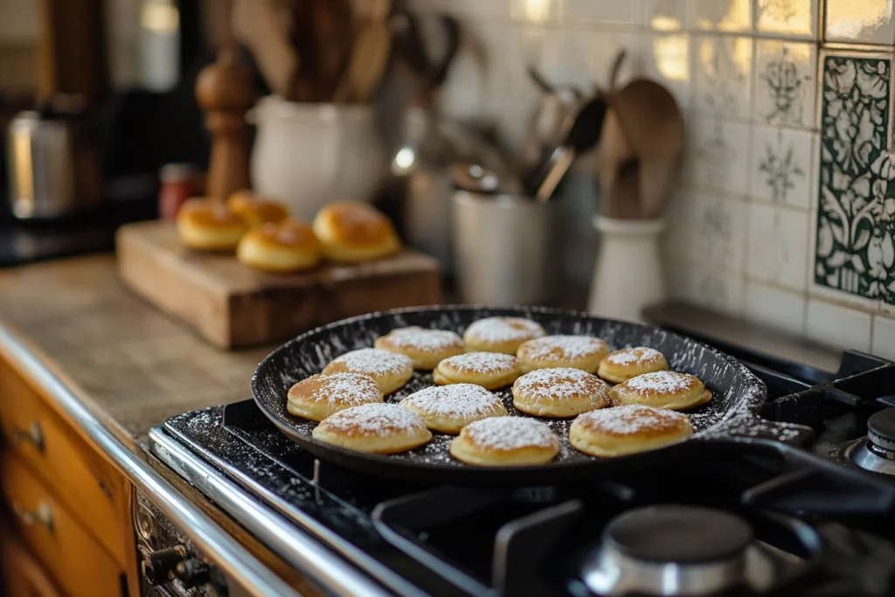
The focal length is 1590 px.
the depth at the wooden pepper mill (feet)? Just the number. 4.9
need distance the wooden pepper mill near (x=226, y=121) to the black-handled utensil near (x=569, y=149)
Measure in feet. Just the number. 1.3
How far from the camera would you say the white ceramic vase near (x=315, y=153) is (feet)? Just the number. 4.8
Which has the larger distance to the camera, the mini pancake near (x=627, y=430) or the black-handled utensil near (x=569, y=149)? black-handled utensil
